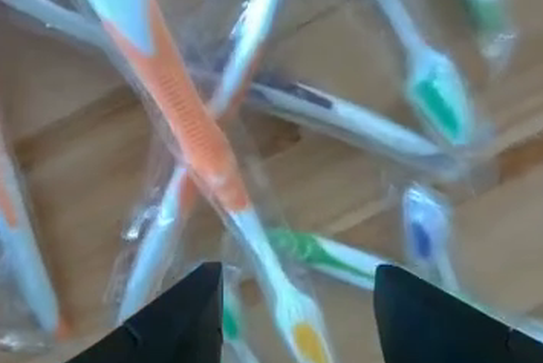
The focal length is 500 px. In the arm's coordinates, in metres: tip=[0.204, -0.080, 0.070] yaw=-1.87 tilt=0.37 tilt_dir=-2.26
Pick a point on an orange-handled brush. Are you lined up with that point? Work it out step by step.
Orange-handled brush: at (175, 95)
Where the gripper would land: (239, 208)
Offset right in the image ~ -0.015 m
Offset up in the image ~ 0.033 m
Image right, in the arm's axes = (cos(yaw), sin(yaw)) = (cos(-1.87), sin(-1.87)) = (-0.295, -0.956)
Image up, in the arm's axes = (-sin(yaw), cos(yaw)) = (0.956, -0.295)
Move = offset right * image right + offset up * image up = -0.015 * (-0.295, -0.956) + 0.033 * (0.956, -0.295) = (0.036, 0.005) m
Goal = tip + move = (0.204, -0.080) + (0.036, 0.005) = (0.240, -0.075) m
Length of the move = sqrt(0.036**2 + 0.005**2) = 0.036 m
Lined up (within 0.02 m)? 0.036 >= 0.02, so no
